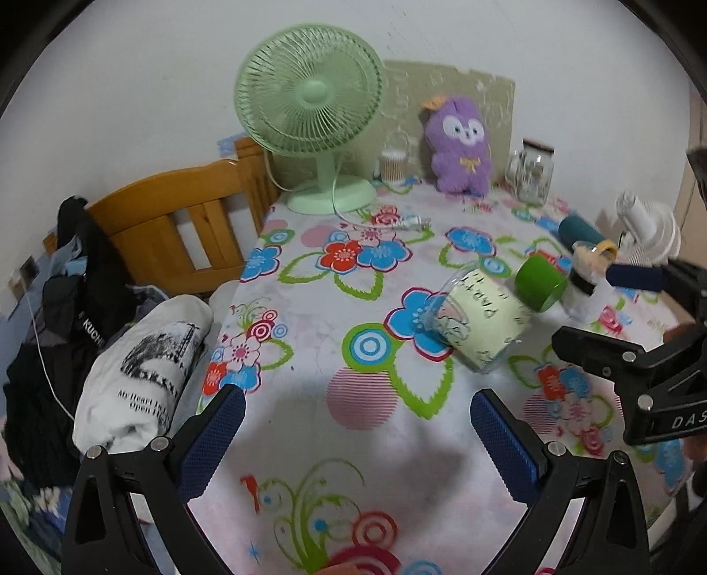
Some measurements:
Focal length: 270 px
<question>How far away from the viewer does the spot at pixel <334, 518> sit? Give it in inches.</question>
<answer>About 5.6 inches.</answer>
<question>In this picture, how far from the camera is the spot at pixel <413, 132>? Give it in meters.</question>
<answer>About 0.492 meters.</answer>
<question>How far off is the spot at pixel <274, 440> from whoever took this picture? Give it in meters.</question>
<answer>About 0.184 meters.</answer>
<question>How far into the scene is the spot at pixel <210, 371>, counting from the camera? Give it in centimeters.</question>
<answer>About 23.2 centimeters.</answer>
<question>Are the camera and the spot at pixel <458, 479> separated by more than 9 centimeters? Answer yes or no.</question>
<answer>Yes.</answer>
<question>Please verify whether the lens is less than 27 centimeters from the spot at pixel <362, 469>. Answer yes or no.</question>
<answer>Yes.</answer>
